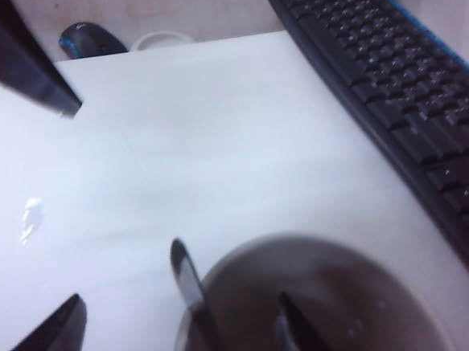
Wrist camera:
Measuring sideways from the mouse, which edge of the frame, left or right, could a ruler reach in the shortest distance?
Left

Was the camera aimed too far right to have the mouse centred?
Yes

